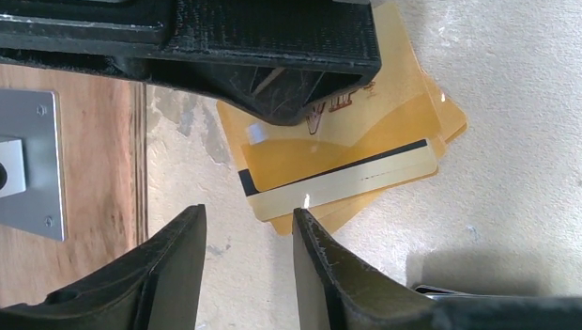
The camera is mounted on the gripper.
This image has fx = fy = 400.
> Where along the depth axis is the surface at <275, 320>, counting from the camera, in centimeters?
Around 23.0 cm.
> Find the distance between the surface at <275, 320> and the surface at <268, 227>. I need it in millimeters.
It's about 55 mm.
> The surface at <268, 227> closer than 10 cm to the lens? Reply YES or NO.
NO.
